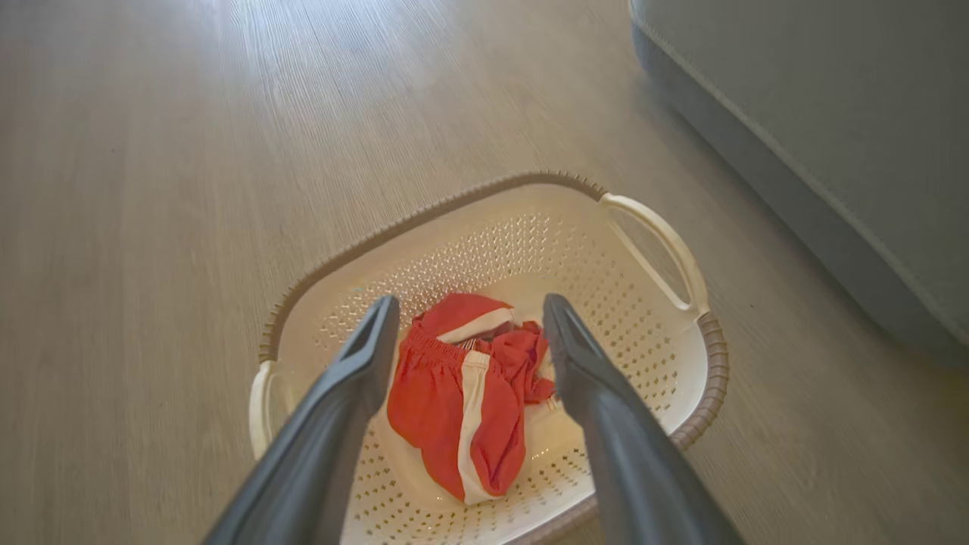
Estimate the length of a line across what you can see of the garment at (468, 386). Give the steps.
Actual size ≈ 16.6 cm
Edge pixels: (430, 476), (504, 303)
Size in pixels = √((504 − 430)² + (476 − 303)²) = 188 px
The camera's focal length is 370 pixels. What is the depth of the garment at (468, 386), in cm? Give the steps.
Depth = focal length × actual size / size in pixels = 370 × 16.6 / 188 = 32.7 cm
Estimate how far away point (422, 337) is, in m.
0.337
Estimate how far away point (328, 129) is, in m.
0.572
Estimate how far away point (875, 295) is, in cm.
32.3
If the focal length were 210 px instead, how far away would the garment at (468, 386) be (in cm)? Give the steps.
Depth = focal length × actual size / size in pixels = 210 × 16.6 / 188 = 18.5 cm
